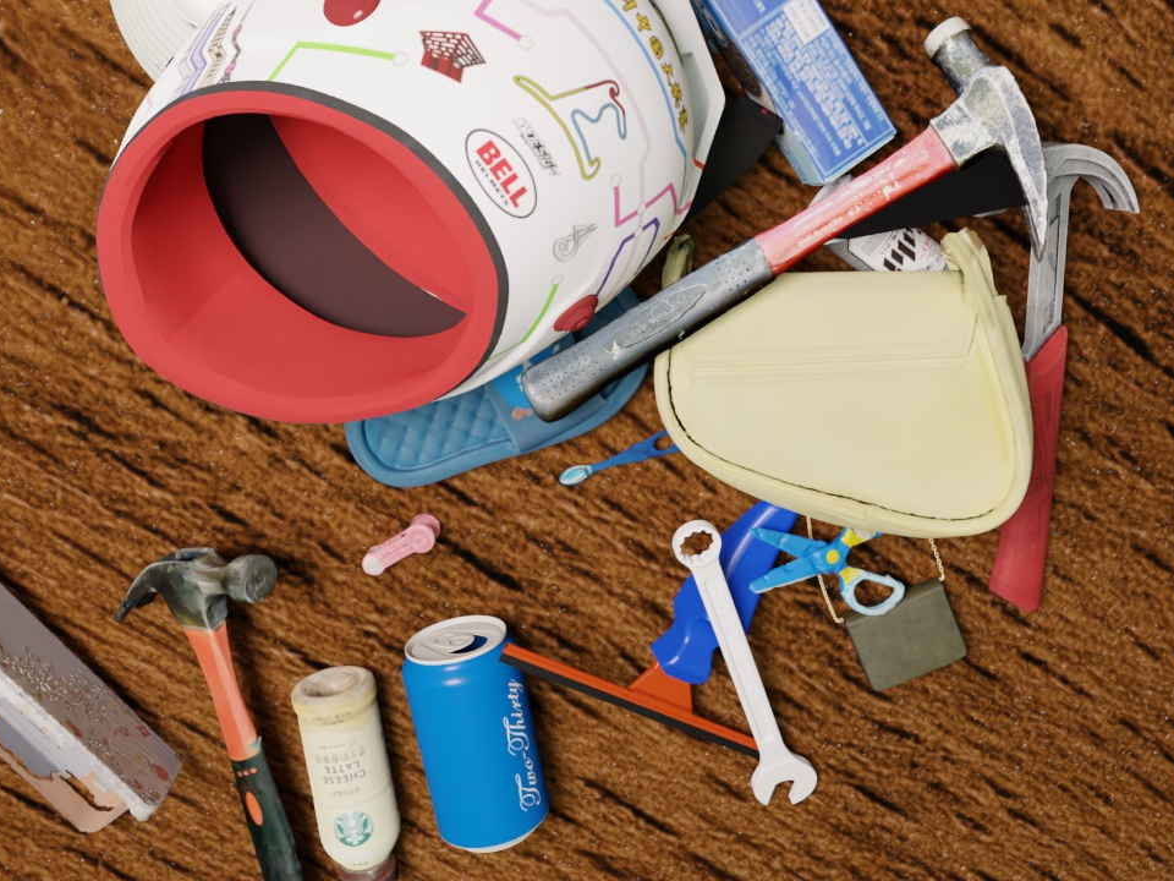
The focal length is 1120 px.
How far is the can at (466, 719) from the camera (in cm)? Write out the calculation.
Endpoints: (450, 619), (503, 849)
True span ≈ 16.2 cm
Span in pixels = √((503 - 450)² + (849 - 619)²) = 236 px
Distance = focal length · true span / span in pixels = 1120 · 16.2 / 236 = 76.9 cm
